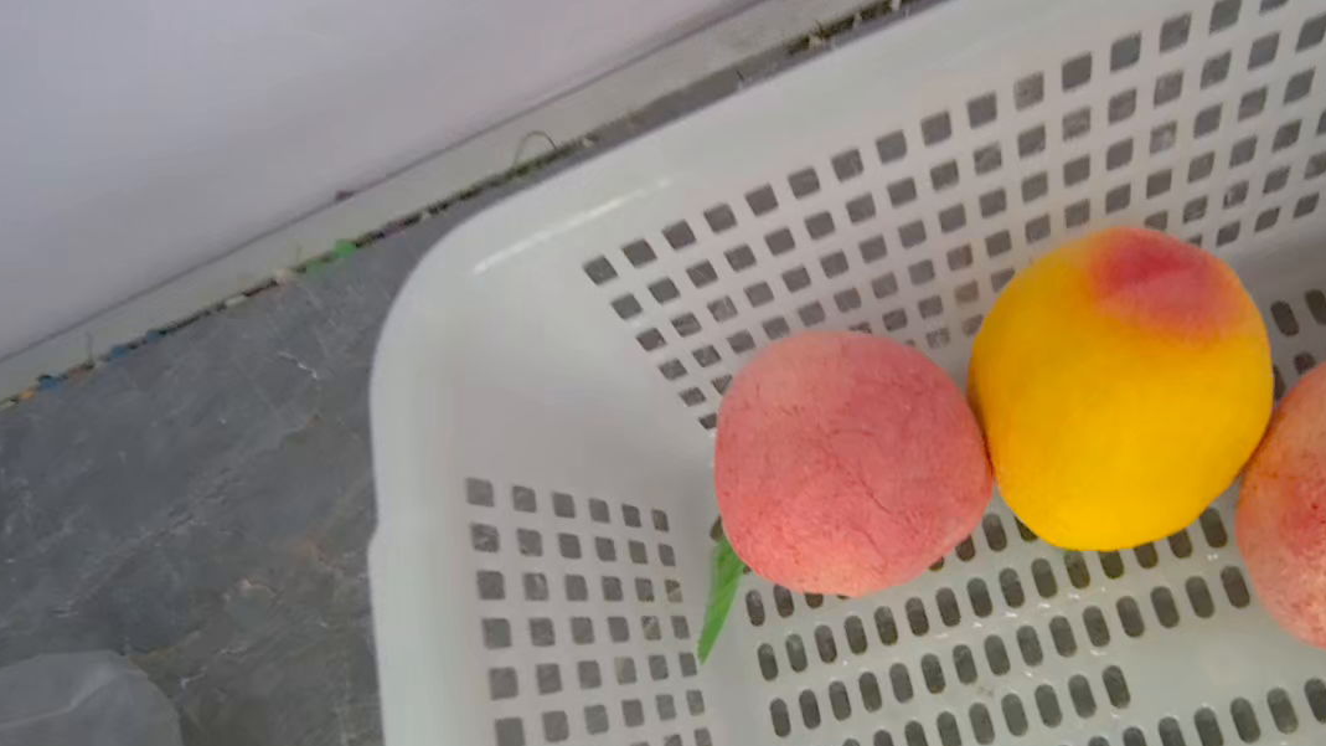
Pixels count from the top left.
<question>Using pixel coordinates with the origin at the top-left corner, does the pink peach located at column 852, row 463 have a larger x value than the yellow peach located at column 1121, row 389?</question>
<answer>no</answer>
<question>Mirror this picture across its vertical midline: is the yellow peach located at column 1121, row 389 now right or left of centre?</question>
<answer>left</answer>
